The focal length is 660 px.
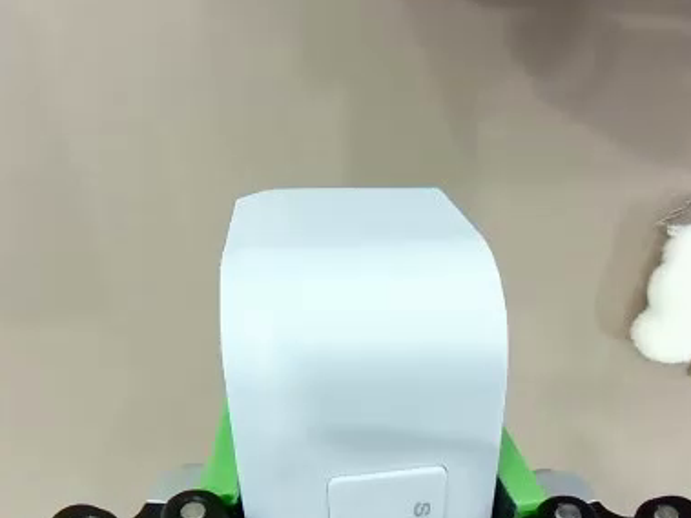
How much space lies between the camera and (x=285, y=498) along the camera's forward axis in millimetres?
106

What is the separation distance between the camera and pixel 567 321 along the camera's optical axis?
36.6 centimetres

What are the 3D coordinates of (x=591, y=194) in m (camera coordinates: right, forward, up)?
(0.142, 0.363, 0.037)

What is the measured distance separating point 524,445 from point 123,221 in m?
0.26

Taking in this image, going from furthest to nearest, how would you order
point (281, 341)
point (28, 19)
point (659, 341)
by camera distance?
point (659, 341) > point (28, 19) > point (281, 341)

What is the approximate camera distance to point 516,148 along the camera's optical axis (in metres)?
0.35

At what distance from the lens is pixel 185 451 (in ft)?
1.09

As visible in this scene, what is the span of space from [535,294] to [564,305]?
20 millimetres

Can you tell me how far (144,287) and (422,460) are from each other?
0.25m

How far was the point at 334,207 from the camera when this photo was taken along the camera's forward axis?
0.13 metres

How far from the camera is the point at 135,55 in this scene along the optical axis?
31.6 cm

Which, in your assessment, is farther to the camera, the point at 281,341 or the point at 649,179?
the point at 649,179

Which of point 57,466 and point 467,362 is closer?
point 467,362

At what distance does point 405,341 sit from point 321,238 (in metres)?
0.02

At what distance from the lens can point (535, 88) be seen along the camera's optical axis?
0.35 meters

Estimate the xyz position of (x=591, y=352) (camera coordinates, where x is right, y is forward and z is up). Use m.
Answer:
(0.145, 0.370, -0.055)

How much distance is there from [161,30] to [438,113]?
15.2 cm

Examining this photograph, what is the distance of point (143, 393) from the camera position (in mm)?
328

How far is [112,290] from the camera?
0.32 metres

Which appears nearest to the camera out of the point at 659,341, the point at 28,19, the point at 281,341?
the point at 281,341

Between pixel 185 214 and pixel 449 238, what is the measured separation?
23.8 centimetres

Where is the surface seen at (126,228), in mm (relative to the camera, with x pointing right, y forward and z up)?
(-110, 321, 15)

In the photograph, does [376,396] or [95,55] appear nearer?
[376,396]
